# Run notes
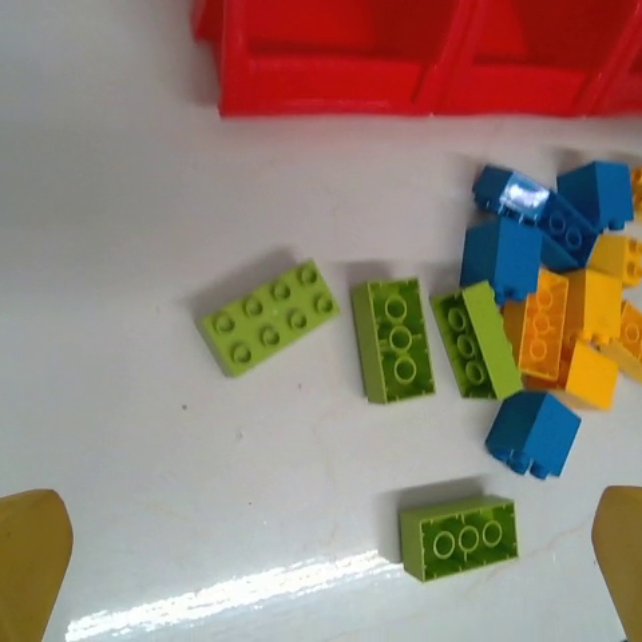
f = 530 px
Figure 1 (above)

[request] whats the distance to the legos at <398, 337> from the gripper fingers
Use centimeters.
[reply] 19.2 centimetres.
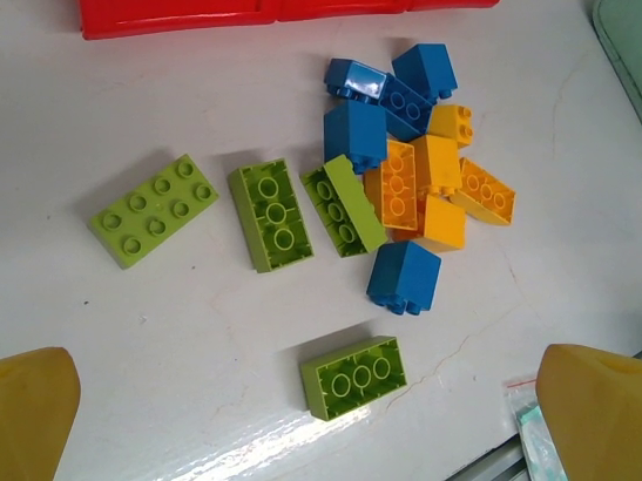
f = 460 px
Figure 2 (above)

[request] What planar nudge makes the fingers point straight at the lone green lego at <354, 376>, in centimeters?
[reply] Right 3.1 centimetres, then down 14.5 centimetres.
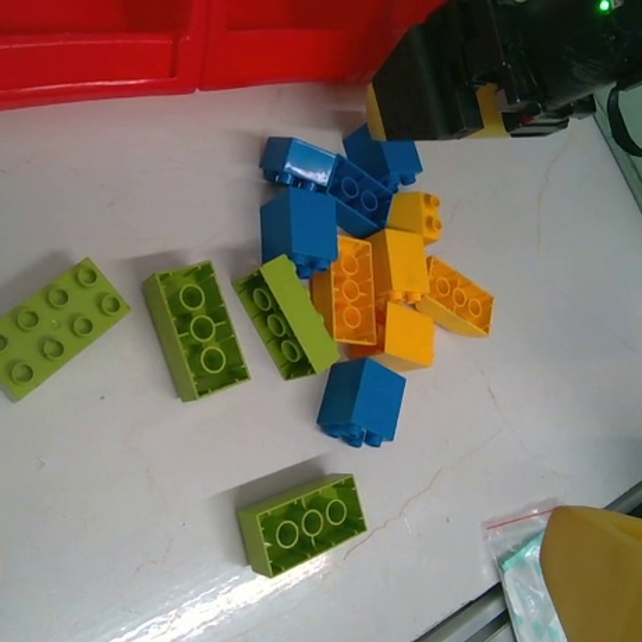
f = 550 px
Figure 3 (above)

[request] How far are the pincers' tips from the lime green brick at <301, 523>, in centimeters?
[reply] 19.0 centimetres.
